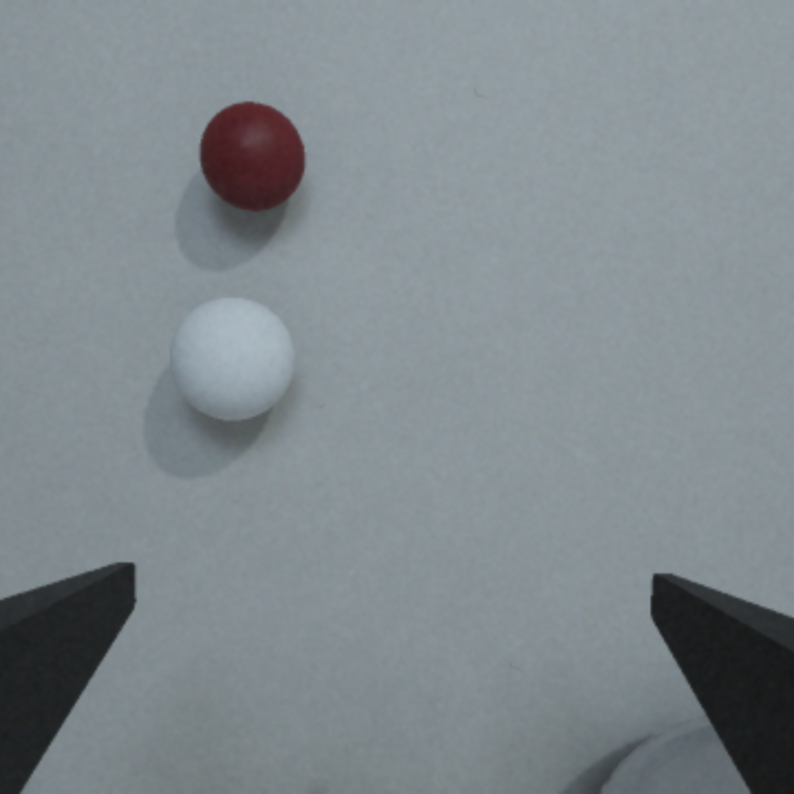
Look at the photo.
For the fingertips to be even with the ball at x=252, y=155, the arm must advance 97 mm.
From the hand's current position, pixel x=144, y=526 is to the left.
Relative to the end effector, the ball at x=252, y=155 falls on the left.
Compared with the fingertips, the ball at x=232, y=358 sits off to the side by 49 mm left.
